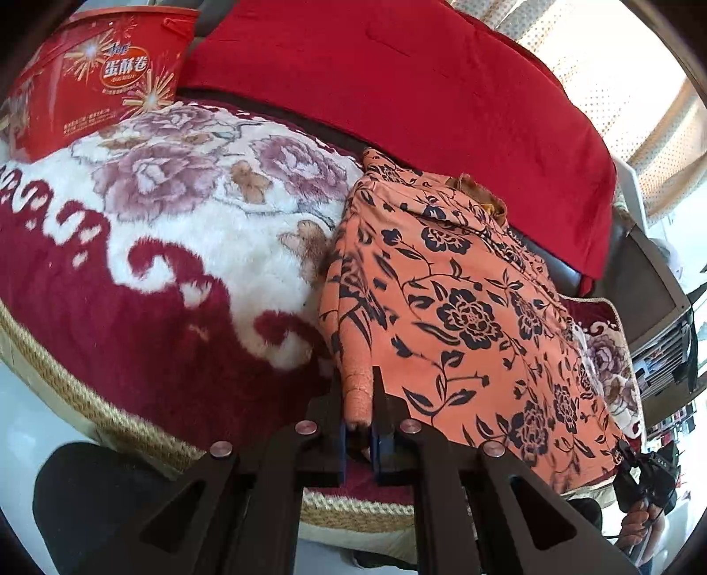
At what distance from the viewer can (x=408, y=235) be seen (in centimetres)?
29.7

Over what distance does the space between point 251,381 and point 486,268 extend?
0.942ft

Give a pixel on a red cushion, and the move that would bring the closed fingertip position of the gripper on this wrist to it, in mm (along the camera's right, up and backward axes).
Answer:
[397, 79], offset (95, 493, -288)

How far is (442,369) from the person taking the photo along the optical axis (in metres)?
0.204

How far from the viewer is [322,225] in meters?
0.259

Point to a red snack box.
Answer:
[102,75]

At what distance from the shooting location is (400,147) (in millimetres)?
474

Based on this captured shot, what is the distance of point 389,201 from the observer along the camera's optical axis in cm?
32.0

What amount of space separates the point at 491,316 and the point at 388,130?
0.413 meters

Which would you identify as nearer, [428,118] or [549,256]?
[428,118]

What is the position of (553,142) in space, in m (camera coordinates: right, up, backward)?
(0.539, 0.425, -0.480)

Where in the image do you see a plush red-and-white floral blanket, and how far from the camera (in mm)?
[154,248], 149 mm

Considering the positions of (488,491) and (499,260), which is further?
(499,260)

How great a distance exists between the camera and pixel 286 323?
0.585 feet

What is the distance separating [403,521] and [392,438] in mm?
171

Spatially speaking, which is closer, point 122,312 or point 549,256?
point 122,312

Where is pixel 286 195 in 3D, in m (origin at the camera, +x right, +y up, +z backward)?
(-0.065, 0.105, -0.250)

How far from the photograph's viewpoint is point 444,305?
249mm

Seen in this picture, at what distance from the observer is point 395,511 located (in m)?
0.161

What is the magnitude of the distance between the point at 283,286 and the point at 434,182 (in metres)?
0.401
